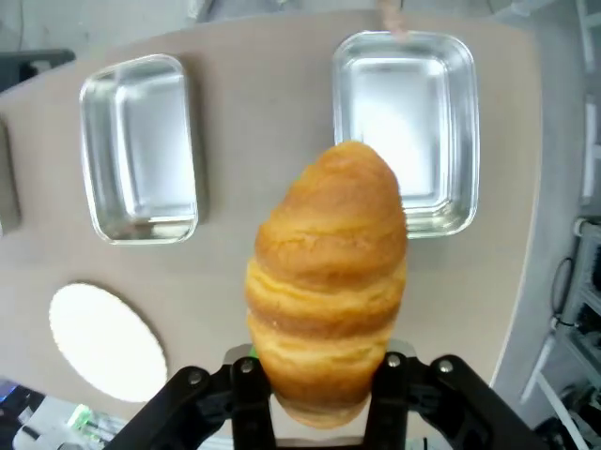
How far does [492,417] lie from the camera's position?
0.242 feet

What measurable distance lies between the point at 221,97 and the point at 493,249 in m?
0.349

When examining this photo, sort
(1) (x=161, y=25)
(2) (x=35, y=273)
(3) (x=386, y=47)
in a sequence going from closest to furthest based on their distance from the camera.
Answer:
(3) (x=386, y=47) → (2) (x=35, y=273) → (1) (x=161, y=25)

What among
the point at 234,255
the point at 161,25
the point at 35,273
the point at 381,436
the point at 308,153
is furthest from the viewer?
the point at 161,25

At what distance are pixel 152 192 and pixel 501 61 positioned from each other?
42.1 centimetres

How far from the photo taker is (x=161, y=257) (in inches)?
15.46

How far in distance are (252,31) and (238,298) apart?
303mm

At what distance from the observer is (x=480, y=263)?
361 mm

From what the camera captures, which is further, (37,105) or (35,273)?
(35,273)

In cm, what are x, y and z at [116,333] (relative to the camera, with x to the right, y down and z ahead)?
(-27.1, 14.9, 43.3)

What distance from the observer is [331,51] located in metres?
0.303

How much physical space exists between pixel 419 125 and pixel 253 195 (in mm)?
189

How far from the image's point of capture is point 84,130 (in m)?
0.295

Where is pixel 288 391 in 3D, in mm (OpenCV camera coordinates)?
(-4, 51, 100)

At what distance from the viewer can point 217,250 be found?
15.07 inches

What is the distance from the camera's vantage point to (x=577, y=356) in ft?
3.592

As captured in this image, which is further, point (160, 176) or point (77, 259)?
point (77, 259)

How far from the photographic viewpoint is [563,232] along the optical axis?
1180 mm

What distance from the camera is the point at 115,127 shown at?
33.8cm

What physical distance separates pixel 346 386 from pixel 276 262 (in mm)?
44

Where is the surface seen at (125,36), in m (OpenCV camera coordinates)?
(-0.748, -0.835, 1.137)

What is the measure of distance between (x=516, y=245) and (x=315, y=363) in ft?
1.179

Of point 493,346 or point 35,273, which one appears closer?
point 493,346
